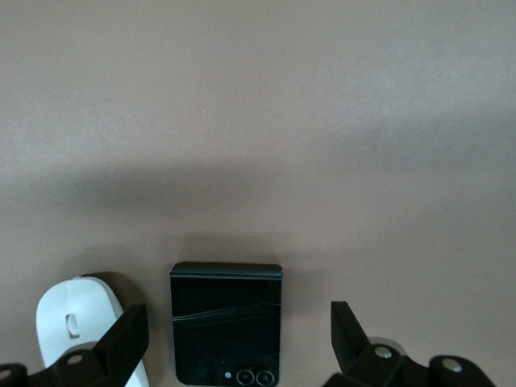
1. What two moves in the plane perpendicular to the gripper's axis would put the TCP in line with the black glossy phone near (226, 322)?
0.4 in to the left; 1.1 in down.
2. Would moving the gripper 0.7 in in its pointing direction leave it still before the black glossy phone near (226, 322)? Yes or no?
Yes.
